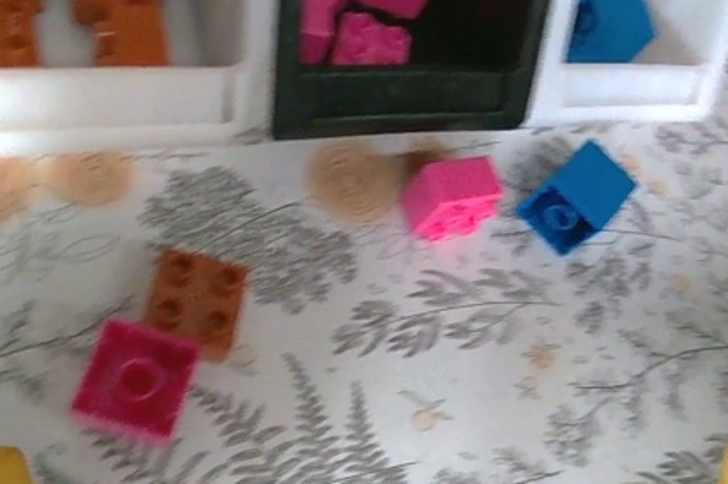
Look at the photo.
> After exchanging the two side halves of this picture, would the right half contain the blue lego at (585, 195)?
no
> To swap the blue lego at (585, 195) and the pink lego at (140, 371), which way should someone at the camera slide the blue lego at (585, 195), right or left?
left
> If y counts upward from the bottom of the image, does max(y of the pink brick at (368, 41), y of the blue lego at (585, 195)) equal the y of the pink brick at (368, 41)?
yes
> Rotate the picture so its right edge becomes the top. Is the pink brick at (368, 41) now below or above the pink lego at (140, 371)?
above
